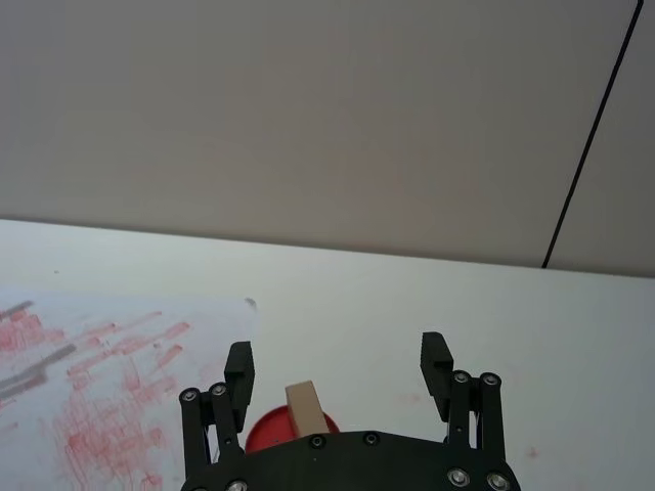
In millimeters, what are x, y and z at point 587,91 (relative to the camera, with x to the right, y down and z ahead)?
(210, -124, 321)

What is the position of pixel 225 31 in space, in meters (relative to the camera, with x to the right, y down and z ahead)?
(-0.086, -0.185, 0.344)

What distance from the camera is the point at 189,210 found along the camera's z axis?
1.527 ft

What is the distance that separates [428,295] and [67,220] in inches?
17.78

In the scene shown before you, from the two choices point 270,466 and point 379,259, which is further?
point 379,259

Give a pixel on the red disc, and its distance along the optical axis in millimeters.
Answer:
(268, 430), 272 millimeters

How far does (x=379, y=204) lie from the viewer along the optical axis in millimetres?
417

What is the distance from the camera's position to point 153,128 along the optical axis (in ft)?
1.35

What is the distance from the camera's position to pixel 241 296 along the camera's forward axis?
15.54 inches

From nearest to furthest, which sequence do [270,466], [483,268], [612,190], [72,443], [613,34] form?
[270,466] → [72,443] → [613,34] → [612,190] → [483,268]

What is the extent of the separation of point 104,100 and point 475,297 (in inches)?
16.44

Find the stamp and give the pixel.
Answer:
(304,407)

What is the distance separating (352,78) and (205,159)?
17.6cm

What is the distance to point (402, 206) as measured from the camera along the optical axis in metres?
0.41

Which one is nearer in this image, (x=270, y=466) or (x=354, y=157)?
(x=270, y=466)

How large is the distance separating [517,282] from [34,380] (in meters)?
0.43

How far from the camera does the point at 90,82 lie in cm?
39.4

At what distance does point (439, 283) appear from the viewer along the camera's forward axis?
40.5cm

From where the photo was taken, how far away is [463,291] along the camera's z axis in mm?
396
